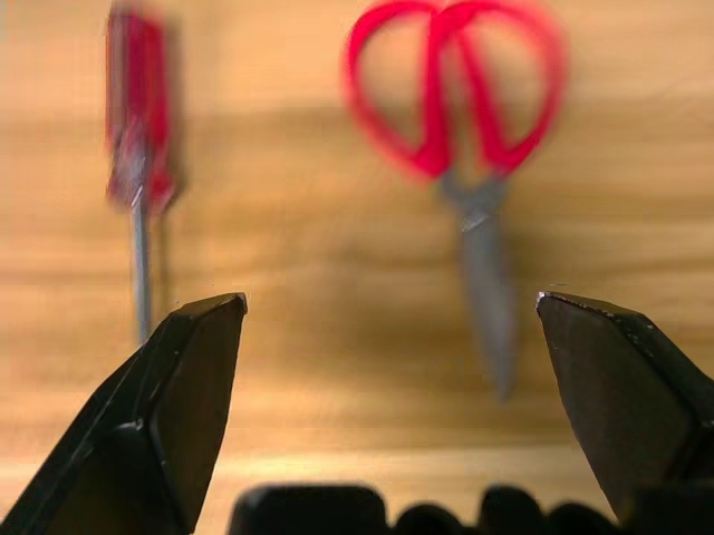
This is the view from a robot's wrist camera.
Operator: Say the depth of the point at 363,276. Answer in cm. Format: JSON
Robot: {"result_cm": 15.9}
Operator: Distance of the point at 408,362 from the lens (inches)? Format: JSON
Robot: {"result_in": 5.9}
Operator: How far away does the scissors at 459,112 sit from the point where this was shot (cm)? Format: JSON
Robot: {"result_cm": 17.3}
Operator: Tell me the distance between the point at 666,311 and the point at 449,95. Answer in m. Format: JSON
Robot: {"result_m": 0.113}
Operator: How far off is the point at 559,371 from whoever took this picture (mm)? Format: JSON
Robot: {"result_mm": 95}
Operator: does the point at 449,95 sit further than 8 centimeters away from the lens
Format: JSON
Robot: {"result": true}
